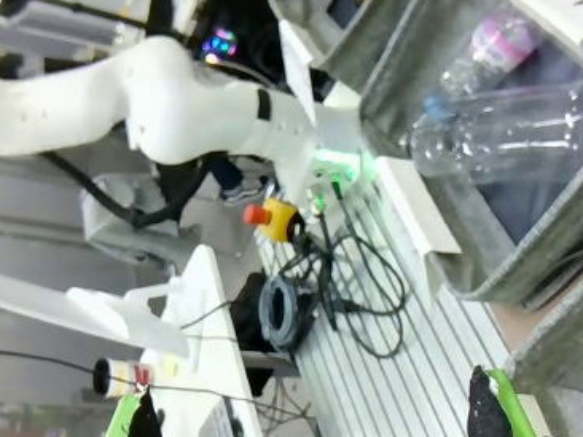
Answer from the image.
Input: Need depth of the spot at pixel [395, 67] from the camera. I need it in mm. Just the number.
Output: 601
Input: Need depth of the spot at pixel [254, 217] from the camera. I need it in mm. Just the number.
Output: 1123
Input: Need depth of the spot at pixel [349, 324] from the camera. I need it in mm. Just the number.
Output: 936
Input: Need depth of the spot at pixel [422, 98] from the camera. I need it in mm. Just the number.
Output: 628
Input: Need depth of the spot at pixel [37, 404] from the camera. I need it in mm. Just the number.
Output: 2621
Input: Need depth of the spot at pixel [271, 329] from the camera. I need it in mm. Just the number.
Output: 1064
